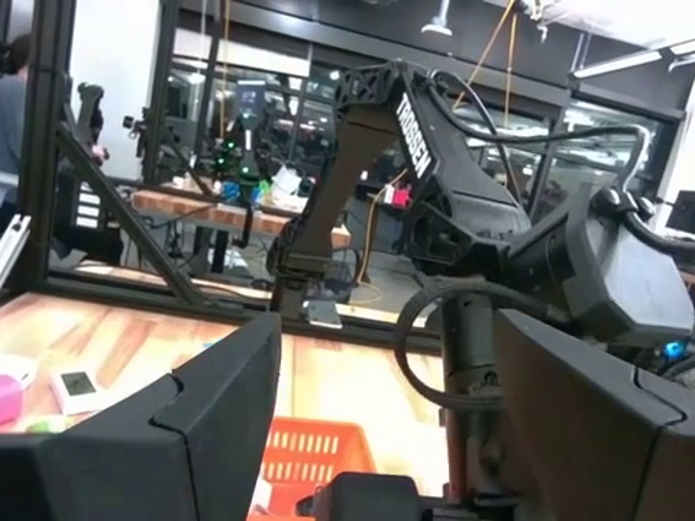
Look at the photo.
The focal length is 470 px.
left or right of the jaws: the orange basket @ x=316, y=449 -> Left!
Up or down relative to the camera picture to get the arm pointing at the orange basket @ x=316, y=449? -> Down from the camera's view.
Along the direction of approach, how far does the orange basket @ x=316, y=449 lie ahead of the tips? Round it. -> Approximately 21cm.
